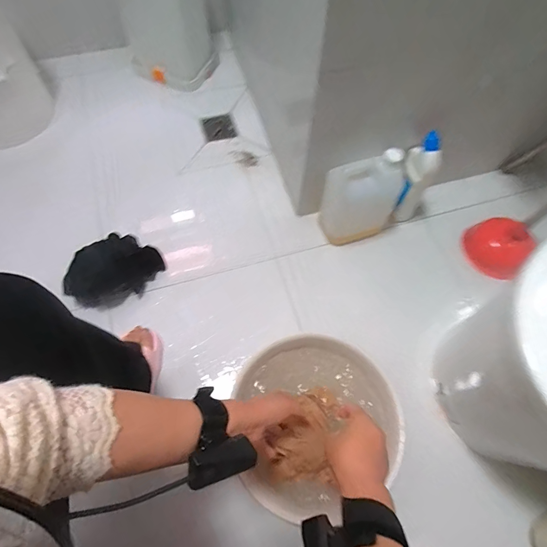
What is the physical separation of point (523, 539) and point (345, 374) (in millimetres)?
436

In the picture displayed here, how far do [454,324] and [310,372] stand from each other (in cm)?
35.6

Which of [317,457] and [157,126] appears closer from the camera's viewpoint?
[317,457]

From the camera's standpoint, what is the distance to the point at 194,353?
0.789 meters

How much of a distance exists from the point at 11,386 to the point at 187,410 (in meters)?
0.163

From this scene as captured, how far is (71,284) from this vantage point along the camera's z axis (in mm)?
745

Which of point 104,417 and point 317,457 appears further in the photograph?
point 317,457

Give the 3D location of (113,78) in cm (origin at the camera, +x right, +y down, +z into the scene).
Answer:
(-50.1, -61.1, 112.5)

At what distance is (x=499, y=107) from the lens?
0.789 m

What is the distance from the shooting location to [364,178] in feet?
2.405

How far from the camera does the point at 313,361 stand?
706 mm

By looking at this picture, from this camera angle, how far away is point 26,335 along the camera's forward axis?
44.5 centimetres

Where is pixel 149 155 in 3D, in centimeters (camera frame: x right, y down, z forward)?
(-36.5, -34.7, 105.5)

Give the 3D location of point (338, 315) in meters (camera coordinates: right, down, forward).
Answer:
(0.157, 0.102, 0.873)

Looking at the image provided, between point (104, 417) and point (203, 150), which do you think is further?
point (203, 150)

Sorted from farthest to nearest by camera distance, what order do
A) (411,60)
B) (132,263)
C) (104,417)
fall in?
(132,263), (411,60), (104,417)

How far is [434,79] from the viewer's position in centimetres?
72.0

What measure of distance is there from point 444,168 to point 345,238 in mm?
309

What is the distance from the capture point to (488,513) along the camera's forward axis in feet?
2.314

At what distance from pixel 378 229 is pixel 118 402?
0.717m

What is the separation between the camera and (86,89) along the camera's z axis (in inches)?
43.20

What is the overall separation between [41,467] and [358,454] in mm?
292

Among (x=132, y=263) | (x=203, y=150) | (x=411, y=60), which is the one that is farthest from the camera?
(x=203, y=150)
